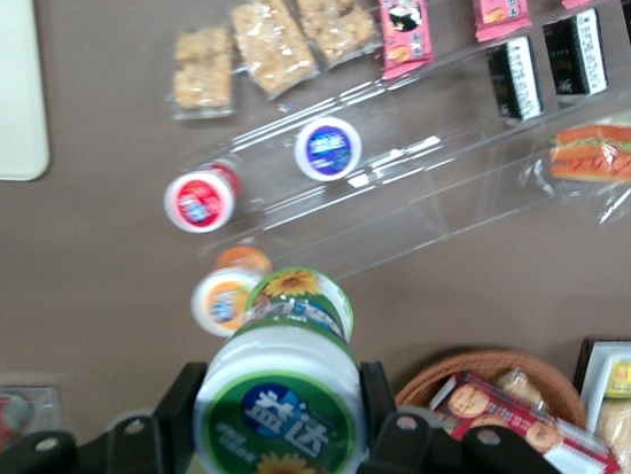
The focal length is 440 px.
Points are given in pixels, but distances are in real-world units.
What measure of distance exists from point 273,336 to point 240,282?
0.725 feet

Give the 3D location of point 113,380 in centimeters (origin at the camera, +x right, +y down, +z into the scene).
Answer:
(-28.8, 20.4, 63.0)

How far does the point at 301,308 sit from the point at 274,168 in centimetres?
41.1

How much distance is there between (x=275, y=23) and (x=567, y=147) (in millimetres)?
326

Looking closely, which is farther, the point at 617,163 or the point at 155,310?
the point at 155,310

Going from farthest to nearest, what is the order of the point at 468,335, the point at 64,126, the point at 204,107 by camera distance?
the point at 468,335 → the point at 64,126 → the point at 204,107

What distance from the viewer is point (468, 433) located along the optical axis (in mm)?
104

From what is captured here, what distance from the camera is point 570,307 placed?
0.626 m

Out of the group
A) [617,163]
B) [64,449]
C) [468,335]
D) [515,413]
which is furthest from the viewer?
[468,335]

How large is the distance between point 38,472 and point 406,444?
0.078m

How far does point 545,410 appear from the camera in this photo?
24.51 inches

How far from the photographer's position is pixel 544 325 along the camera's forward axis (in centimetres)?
63.3

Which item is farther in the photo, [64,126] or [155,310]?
[155,310]

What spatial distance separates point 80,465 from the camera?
0.329 ft

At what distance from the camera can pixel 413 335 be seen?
0.629 meters

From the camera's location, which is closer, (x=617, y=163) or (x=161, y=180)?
(x=617, y=163)

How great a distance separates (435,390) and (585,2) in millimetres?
518

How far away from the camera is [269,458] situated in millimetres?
133

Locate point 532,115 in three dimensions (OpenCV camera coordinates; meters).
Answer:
(0.207, -0.116, 0.417)

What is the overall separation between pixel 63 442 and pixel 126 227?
1.675ft

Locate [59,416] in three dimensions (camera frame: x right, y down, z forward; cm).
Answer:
(-37.0, 25.8, 63.7)

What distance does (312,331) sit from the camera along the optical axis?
0.474ft

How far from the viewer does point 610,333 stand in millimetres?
640
